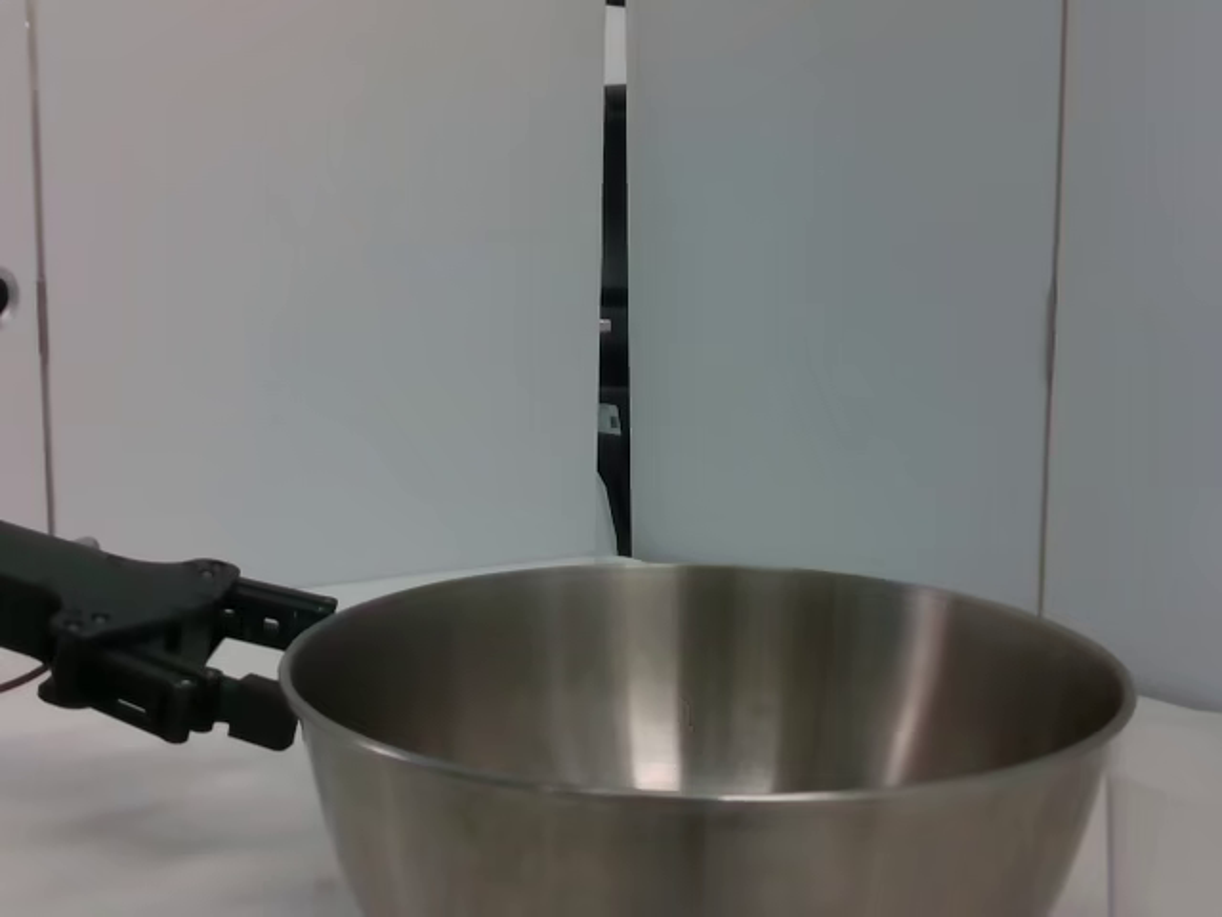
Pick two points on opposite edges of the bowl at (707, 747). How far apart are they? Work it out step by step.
Actual size ≈ 17.8 cm
Edges: (304, 739), (1114, 739)
Size in pixels = 1114 - 304 = 810 px
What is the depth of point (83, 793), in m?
0.448
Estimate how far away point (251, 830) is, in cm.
41.6
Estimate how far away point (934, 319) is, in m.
0.689
